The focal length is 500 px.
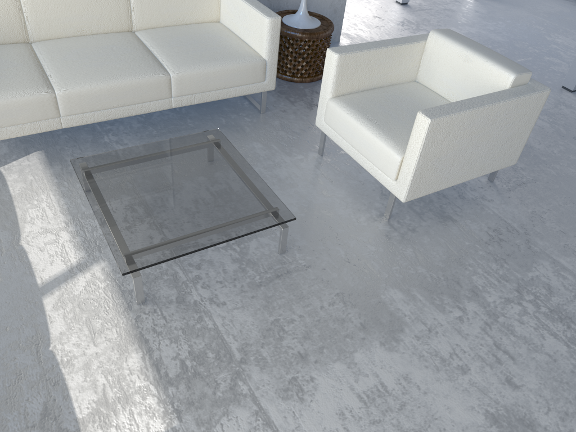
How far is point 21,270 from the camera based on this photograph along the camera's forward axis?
1.98 meters

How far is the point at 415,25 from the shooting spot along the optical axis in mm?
4623

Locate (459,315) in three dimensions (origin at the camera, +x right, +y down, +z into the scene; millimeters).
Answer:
(696, 405, 2021)

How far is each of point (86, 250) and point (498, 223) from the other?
6.38 feet

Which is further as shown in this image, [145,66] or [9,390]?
[145,66]

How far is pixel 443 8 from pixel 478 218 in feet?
11.1

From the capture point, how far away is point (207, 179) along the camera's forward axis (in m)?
2.23

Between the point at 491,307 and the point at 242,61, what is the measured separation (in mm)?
1811

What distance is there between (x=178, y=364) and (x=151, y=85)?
4.90 ft

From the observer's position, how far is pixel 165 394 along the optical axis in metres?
1.64

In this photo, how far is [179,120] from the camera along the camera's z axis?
2.94 m

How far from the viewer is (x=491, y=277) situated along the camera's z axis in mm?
2206

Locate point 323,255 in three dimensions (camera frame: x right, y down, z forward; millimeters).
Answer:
(156, 175, 2207)

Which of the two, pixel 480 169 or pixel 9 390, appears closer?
pixel 9 390

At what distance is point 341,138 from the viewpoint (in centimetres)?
257

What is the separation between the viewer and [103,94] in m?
2.47

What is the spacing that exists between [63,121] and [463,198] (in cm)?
207

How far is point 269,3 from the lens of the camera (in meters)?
3.58

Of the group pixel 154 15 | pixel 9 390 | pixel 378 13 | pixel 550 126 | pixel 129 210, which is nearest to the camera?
pixel 9 390

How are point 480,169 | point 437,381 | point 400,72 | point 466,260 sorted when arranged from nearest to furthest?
point 437,381, point 466,260, point 480,169, point 400,72

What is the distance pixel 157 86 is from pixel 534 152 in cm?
226

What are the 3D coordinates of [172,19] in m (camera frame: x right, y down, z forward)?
(-0.71, -1.20, 3.04)

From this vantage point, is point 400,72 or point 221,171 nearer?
point 221,171
